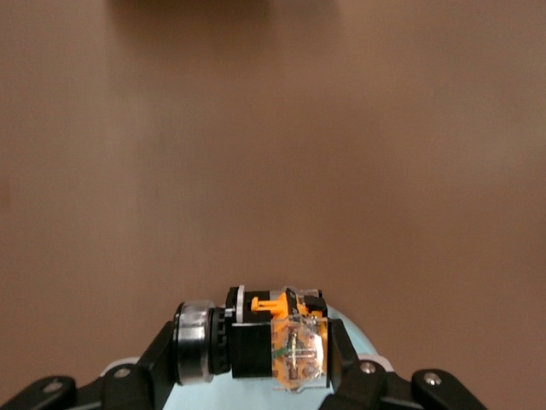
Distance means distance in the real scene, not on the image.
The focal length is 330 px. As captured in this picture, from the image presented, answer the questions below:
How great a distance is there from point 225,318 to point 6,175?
241 mm

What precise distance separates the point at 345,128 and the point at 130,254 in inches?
9.11

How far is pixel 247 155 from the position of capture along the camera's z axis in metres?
0.305

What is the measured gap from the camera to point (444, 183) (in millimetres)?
337

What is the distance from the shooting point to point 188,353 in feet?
0.429

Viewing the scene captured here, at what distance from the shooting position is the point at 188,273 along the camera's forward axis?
0.264 m

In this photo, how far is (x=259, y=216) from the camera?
0.950 feet

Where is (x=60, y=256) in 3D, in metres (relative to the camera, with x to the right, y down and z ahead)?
(-0.165, 0.037, 0.250)

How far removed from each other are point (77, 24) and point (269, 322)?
0.343 m

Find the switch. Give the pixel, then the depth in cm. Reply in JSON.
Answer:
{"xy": [266, 346], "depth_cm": 13.3}

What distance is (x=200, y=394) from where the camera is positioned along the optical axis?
9.37 inches

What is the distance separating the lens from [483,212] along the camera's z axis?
1.098 ft

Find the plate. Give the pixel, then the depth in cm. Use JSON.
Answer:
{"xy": [257, 395], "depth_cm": 24.5}

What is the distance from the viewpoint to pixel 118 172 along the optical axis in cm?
27.8

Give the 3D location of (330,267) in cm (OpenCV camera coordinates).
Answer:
(4.8, 5.1, 28.7)

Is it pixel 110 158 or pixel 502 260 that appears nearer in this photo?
pixel 110 158

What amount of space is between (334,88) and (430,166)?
5.04 inches

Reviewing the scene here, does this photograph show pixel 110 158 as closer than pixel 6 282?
No

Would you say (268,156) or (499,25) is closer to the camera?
(268,156)
